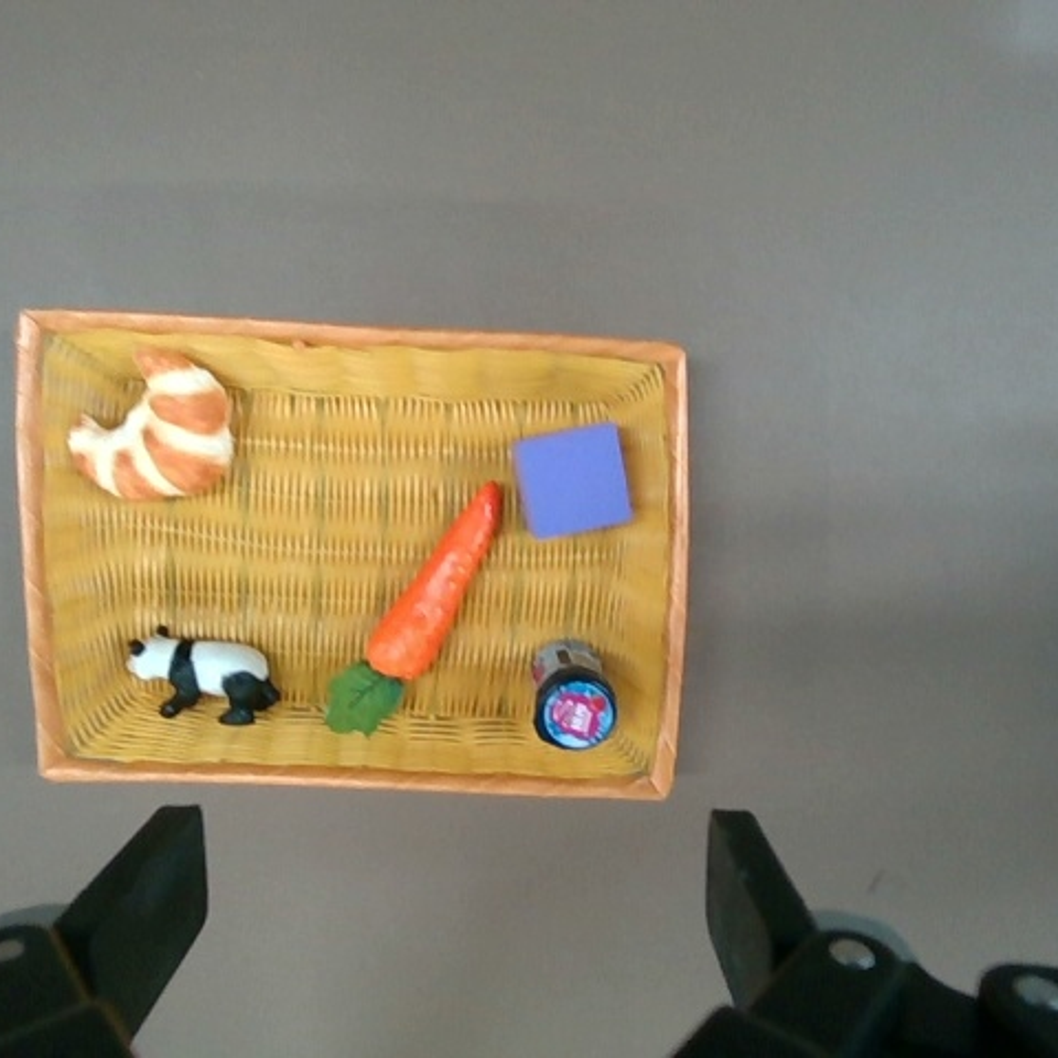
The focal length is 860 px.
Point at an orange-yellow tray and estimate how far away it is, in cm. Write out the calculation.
Pixel: (660, 596)
Opposite edges: (23, 544), (686, 565)
Size in pixels = sqrt((686 - 23)**2 + (565 - 544)**2) = 663 px
Actual size ~ 39.8 cm
Distance from the camera = focal length * actual size / size in pixels = 860 * 39.8 / 663 = 51.6 cm
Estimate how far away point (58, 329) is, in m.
0.502
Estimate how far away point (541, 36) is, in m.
0.546
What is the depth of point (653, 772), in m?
0.533
